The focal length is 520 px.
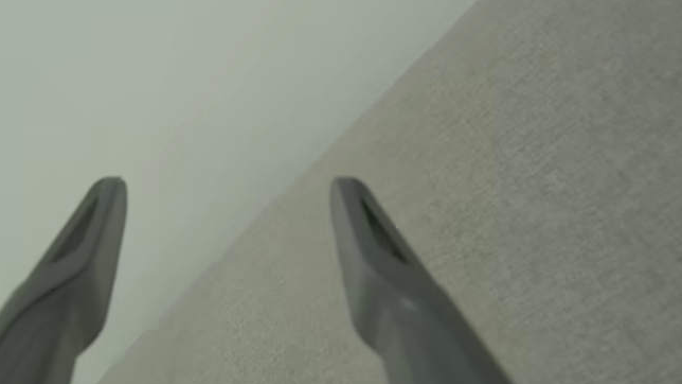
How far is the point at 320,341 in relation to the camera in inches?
12.77

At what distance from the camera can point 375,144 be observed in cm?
40.5

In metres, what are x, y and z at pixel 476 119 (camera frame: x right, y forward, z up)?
(0.077, 0.327, 0.043)

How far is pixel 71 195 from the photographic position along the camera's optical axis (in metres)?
0.689

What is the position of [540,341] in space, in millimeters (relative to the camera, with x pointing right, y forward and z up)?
(76, 225, -58)

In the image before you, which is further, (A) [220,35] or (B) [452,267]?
(A) [220,35]

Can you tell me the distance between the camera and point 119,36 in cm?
56.3

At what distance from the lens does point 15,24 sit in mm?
539

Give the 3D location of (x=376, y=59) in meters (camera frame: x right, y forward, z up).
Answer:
(0.039, 0.616, 0.154)

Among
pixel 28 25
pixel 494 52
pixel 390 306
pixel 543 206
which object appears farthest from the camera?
pixel 28 25

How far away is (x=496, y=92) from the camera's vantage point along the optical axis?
1.073 feet

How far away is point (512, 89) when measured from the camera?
0.317m

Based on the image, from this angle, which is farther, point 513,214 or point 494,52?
point 494,52

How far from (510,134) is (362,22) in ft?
1.101

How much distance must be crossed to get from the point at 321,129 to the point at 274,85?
0.085 meters

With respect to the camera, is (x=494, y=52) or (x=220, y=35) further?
(x=220, y=35)

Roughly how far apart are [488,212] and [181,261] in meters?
0.602

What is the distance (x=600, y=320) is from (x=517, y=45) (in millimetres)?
184

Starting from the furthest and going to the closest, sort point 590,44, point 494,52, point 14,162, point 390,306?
point 14,162, point 494,52, point 590,44, point 390,306

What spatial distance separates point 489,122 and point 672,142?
0.101 meters

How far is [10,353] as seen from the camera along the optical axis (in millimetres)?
65

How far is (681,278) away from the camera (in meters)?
0.201

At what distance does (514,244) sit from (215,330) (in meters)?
0.282
